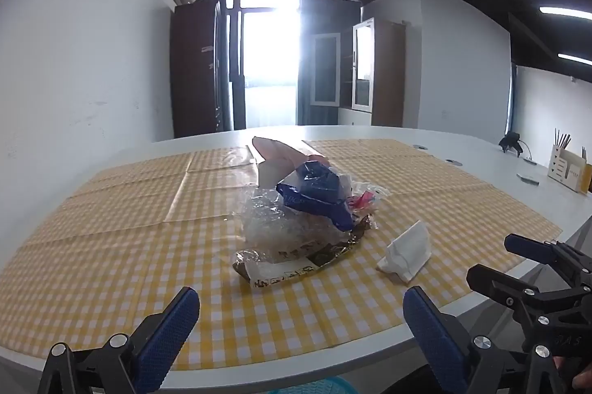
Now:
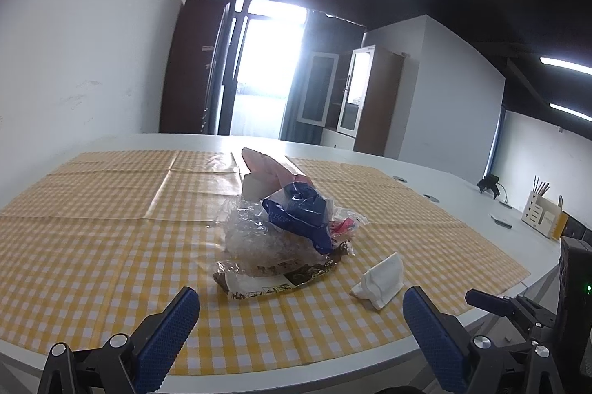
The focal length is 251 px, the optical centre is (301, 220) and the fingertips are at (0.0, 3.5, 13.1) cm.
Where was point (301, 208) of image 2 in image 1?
[314, 187]
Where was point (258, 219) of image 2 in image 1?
[273, 204]
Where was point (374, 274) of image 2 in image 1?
[399, 246]
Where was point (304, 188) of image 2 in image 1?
[316, 167]
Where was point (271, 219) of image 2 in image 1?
[286, 202]
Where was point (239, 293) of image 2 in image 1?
[261, 281]
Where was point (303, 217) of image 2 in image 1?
[318, 195]
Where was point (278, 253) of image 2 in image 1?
[298, 236]
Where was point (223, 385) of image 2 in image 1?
[248, 375]
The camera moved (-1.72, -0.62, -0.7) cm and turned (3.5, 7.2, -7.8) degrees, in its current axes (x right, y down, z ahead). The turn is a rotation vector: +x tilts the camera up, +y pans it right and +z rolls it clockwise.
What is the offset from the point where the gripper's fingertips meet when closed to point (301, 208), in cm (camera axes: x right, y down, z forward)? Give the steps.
Match in image 1: (314, 187)
Lens distortion: small
Without the rotation = (314, 187) rotated by (-3.5, -7.2, 7.8) degrees = (286, 202)
Disparity in x = 286 - 301 = -15 px
Pixels from centre = 286 - 301 = -15 px
Depth = (focal length × move right - pixels from centre × move ahead) / disparity = (251 × (-1.72) - (-15) × (-0.7)) / (-15) = (-431.72 - 10.5) / (-15) = -442.22 / (-15) = 29.5 cm
Right of the camera = (x - centre x) × depth / focal length = (301 - 301) × 29.5 / 251 = 0.0 cm
Down from the camera = (y - centre y) × depth / focal length = (208 - 220) × 29.5 / 251 = -1.4 cm
Offset = (right, down, depth) - fingertips = (0.0, -1.4, 29.5) - (0.0, 3.5, 13.1) = (0.0, -4.9, 16.4) cm
Is that point where the fingertips would close? no
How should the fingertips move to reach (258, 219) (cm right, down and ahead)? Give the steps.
Match in image 1: (273, 204)
Lens distortion: small
Without the rotation = (273, 204) rotated by (-3.5, -7.2, 7.8) degrees = (242, 213)
Disparity in x = 242 - 258 = -16 px
Pixels from centre = 242 - 301 = -59 px
Depth = (focal length × move right - pixels from centre × move ahead) / disparity = (251 × (-1.72) - (-59) × (-0.7)) / (-16) = (-431.72 - 41.3) / (-16) = -473.02 / (-16) = 29.6 cm
Right of the camera = (x - centre x) × depth / focal length = (258 - 301) × 29.6 / 251 = -5.1 cm
Down from the camera = (y - centre y) × depth / focal length = (219 - 220) × 29.6 / 251 = -0.1 cm
Offset = (right, down, depth) - fingertips = (-5.1, -0.1, 29.6) - (0.0, 3.5, 13.1) = (-5.1, -3.6, 16.5) cm
Is that point where the fingertips would close? no
